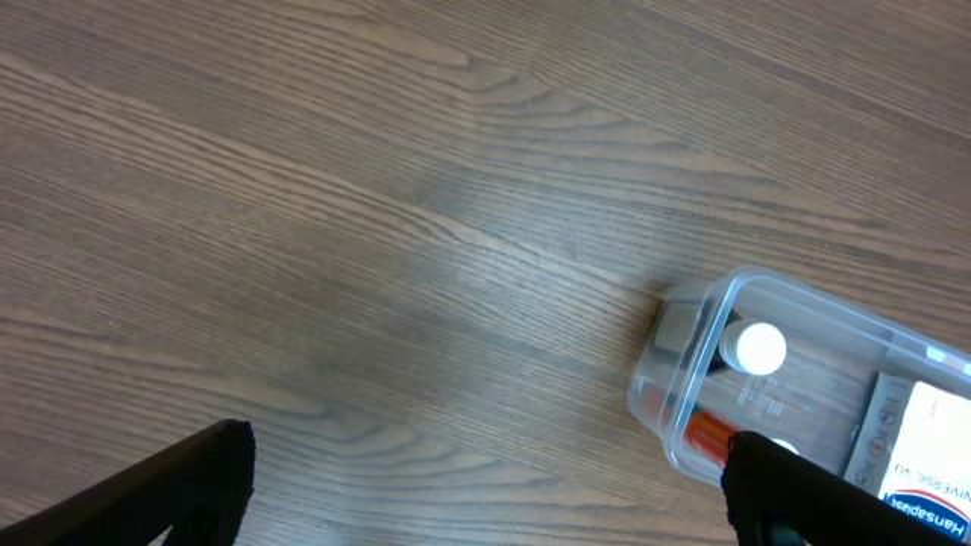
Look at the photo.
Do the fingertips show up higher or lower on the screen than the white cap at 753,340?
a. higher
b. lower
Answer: b
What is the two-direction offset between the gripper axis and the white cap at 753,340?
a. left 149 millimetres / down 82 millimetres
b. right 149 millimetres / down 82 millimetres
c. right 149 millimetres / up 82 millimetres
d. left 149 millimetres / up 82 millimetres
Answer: b
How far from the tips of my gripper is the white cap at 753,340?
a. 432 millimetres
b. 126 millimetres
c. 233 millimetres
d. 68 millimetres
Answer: c
